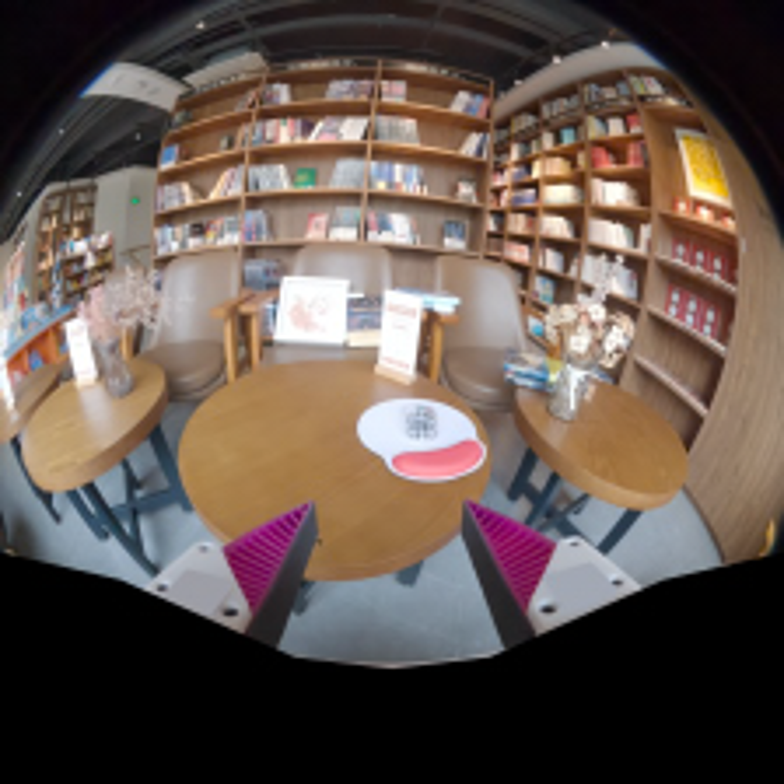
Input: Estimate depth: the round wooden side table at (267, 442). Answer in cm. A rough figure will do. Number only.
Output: 52
